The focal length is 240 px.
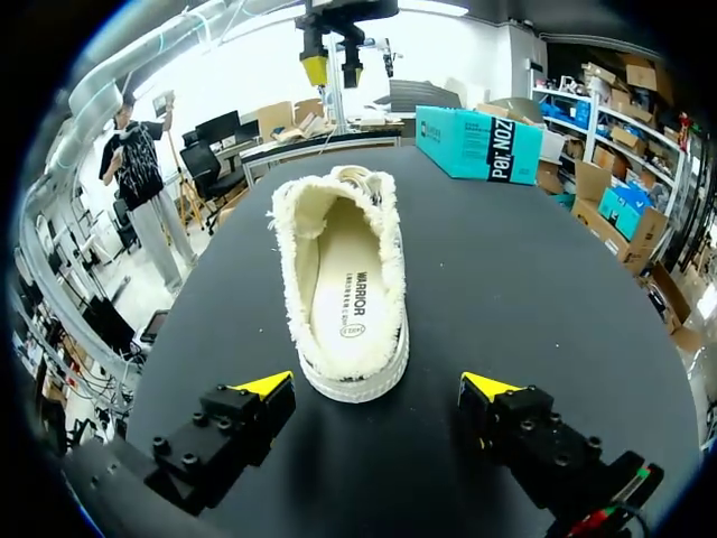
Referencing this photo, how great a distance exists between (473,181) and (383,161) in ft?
0.761

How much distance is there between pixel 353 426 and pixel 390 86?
121.27 inches

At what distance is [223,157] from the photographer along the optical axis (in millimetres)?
1965

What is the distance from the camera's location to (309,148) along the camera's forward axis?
1145 millimetres

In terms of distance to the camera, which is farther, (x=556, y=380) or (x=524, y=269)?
(x=524, y=269)

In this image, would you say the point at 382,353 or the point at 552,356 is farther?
the point at 552,356

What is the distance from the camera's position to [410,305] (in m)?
0.203

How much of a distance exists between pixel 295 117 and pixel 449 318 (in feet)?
5.870

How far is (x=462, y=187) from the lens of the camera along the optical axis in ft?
1.303

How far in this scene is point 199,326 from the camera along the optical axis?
19.7cm

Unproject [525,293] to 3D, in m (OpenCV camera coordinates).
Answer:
(0.155, 0.008, 0.204)

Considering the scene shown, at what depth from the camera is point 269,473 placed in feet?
0.346

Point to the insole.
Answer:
[342, 302]

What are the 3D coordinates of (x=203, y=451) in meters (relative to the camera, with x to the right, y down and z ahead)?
(-0.043, 0.042, 0.036)

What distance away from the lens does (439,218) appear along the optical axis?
0.313 m

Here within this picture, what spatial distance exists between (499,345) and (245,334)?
0.218 m

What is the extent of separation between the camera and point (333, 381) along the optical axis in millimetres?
128

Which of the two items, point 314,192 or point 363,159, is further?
point 363,159
